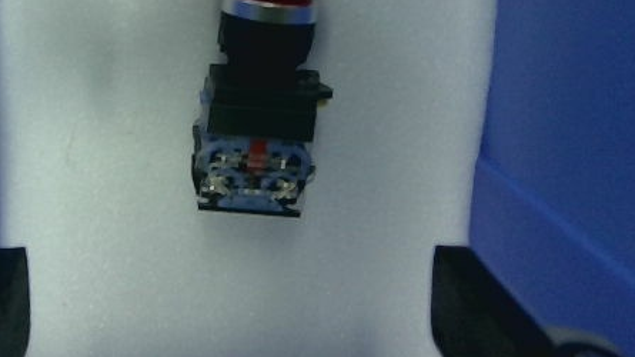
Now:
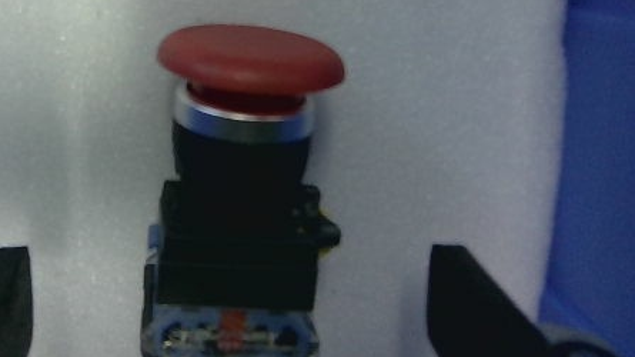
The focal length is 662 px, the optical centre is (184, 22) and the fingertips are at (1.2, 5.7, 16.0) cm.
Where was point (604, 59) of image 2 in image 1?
out of view
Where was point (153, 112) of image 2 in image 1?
[203, 15]
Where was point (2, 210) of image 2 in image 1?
[91, 84]
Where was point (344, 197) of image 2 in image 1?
[336, 82]
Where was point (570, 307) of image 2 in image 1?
[496, 168]
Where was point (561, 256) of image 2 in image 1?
[491, 132]
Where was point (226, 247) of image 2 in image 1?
[255, 96]
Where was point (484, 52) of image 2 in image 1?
out of view
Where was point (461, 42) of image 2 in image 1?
out of view
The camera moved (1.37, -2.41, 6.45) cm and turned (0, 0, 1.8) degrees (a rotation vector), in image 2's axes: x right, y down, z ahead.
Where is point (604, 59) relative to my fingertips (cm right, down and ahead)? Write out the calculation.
Match in image 1: out of view, so can't triangulate
Depth by eye ~ 14.5 cm
Right of the camera = (x - centre x) * depth / focal length = (604 - 184) * 14.5 / 662 = 9.2 cm
Down from the camera = (y - centre y) * depth / focal length = (59 - 22) * 14.5 / 662 = 0.8 cm
From the fingertips = (right, down, depth) - fingertips = (9.2, 0.8, 14.5) - (1.2, 5.7, 16.0) = (8.0, -4.9, -1.5) cm
Between the fingers? no
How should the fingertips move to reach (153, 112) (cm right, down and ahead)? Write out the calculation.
Match in image 1: (203, 15)
Lens distortion: small
Without the rotation = (203, 15) rotated by (0, 0, -1.8) degrees = (203, 14)
Shift in y = 14 - 112 = -98 px
Pixels from centre = 14 - 22 = -8 px
Depth = (focal length * move down - pixels from centre * move ahead) / shift = (662 * (-2.41) - (-8) * 6.45) / (-98) = (-1595.42 - (-51.6)) / (-98) = -1543.82 / (-98) = 15.8 cm
Right of the camera = (x - centre x) * depth / focal length = (153 - 184) * 15.8 / 662 = -0.7 cm
Down from the camera = (y - centre y) * depth / focal length = (112 - 22) * 15.8 / 662 = 2.1 cm
From the fingertips = (right, down, depth) - fingertips = (-0.7, 2.1, 15.8) - (1.2, 5.7, 16.0) = (-1.9, -3.6, -0.2) cm
Between the fingers? no
